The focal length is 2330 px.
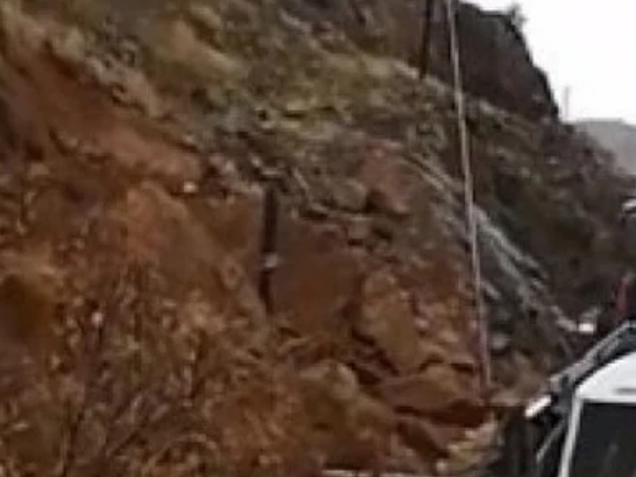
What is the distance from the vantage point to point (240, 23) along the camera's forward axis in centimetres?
2497

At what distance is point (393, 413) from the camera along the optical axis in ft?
55.2

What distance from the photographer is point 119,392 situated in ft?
32.9

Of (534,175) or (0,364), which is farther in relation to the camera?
(534,175)

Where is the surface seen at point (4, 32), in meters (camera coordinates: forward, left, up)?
(17.54, 2.36, 1.55)

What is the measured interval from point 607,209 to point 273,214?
10.9m

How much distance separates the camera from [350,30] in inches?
1139

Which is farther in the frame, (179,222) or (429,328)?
(429,328)

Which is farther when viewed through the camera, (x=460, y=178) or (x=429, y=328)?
(x=460, y=178)

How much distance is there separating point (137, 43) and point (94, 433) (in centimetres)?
1267

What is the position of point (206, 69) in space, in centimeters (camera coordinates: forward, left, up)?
(2292, 110, 165)

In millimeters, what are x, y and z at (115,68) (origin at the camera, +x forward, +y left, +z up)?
(20174, 1749, 1471)

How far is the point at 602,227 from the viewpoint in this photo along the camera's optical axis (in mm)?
27816

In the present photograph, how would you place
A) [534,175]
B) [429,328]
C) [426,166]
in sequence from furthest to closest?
[534,175]
[426,166]
[429,328]

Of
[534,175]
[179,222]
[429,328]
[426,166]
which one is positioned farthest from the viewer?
[534,175]

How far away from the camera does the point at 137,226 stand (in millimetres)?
15470

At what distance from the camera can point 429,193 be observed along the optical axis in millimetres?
21875

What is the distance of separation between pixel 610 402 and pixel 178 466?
11.8 ft

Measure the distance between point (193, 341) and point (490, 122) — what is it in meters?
17.2

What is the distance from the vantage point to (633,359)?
13.8 metres

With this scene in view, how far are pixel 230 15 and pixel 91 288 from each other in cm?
1293

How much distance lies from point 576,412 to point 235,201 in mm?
5873

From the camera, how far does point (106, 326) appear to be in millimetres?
10129
